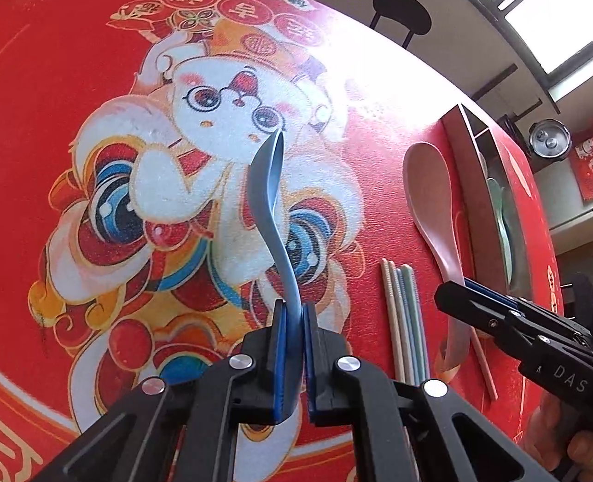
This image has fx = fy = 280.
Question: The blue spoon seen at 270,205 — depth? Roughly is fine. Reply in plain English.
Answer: Somewhere near 5 inches.

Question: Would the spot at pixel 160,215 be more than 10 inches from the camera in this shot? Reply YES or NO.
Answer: NO

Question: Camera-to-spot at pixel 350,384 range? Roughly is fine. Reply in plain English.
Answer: Estimated at 3 inches.

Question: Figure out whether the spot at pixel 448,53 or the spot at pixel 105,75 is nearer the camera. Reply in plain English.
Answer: It's the spot at pixel 105,75.

